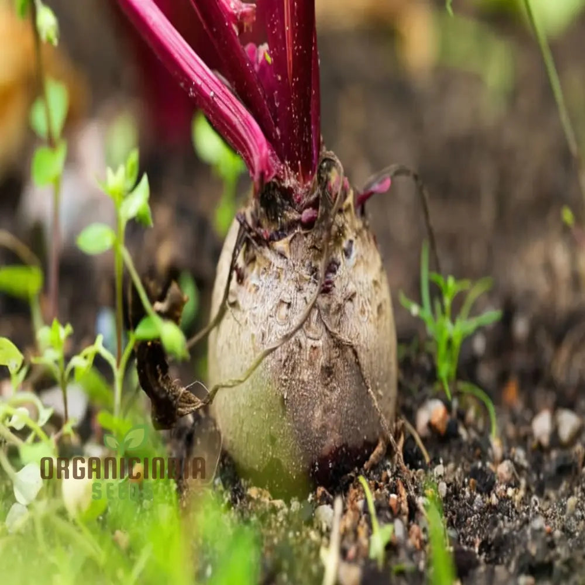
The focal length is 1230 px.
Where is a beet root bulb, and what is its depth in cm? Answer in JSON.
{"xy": [316, 360], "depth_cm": 35.3}
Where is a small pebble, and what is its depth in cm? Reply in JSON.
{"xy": [432, 417], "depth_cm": 39.4}
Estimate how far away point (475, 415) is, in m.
0.406
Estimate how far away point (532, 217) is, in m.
0.546
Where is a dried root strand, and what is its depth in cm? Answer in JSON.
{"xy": [174, 303], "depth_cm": 34.6}
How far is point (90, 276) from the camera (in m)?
0.513
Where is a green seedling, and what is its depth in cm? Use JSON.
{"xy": [114, 240], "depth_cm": 35.4}
